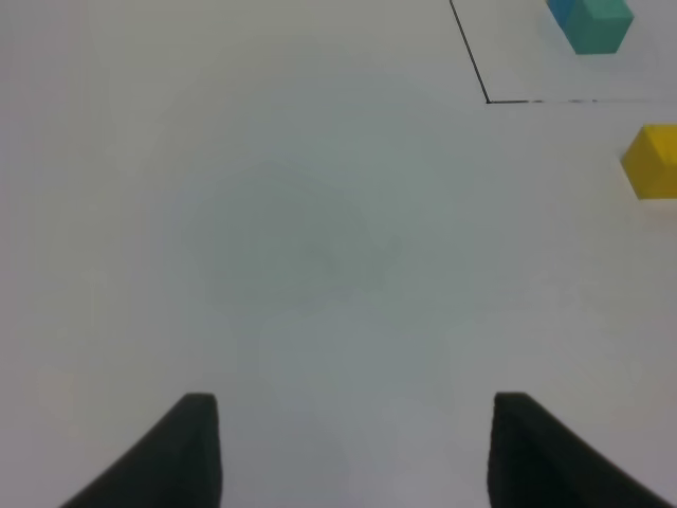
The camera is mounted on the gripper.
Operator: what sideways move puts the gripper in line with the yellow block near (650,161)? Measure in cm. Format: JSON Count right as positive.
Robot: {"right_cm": 22.1}
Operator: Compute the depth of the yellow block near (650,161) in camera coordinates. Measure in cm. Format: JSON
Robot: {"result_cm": 47.1}
